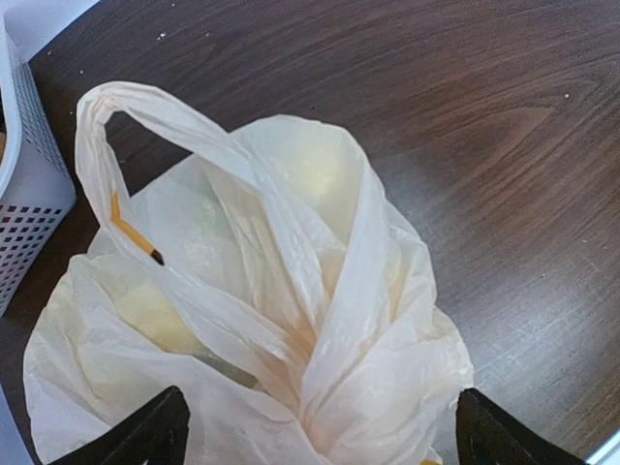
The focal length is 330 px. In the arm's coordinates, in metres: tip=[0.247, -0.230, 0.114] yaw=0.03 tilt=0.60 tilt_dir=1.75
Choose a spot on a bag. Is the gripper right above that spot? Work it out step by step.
Bag: pixel (225, 266)
Spot straight below the gripper: (322, 409)
Error right in the image ≈ -0.042 m
Error up in the image ≈ 0.048 m
Image right, in the arm's axes = (cos(yaw), sin(yaw)) = (cos(0.03), sin(0.03)) = (1.000, 0.030)
Image up, in the arm's axes = (-sin(yaw), cos(yaw)) = (-0.030, 1.000)
Move = error right · image right + error up · image up = -0.042 · (1.000, 0.030) + 0.048 · (-0.030, 1.000) = (-0.043, 0.047) m
Target = tip + move = (0.247, -0.230) + (-0.043, 0.047) = (0.204, -0.183) m
Length of the move = √((-0.043)² + 0.047²) = 0.064 m
Lined up (within 0.02 m)? 0.064 ≥ 0.02, so no
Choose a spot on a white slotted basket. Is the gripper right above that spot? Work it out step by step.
White slotted basket: pixel (37, 193)
Spot straight below the gripper: (322, 409)
Error right in the image ≈ -0.218 m
Error up in the image ≈ 0.103 m
Image right, in the arm's axes = (cos(yaw), sin(yaw)) = (cos(0.03), sin(0.03)) = (1.000, 0.030)
Image up, in the arm's axes = (-sin(yaw), cos(yaw)) = (-0.030, 1.000)
Move = error right · image right + error up · image up = -0.218 · (1.000, 0.030) + 0.103 · (-0.030, 1.000) = (-0.221, 0.096) m
Target = tip + move = (0.247, -0.230) + (-0.221, 0.096) = (0.026, -0.134) m
Length of the move = √((-0.221)² + 0.096²) = 0.241 m
Lined up (within 0.02 m)? 0.241 ≥ 0.02, so no
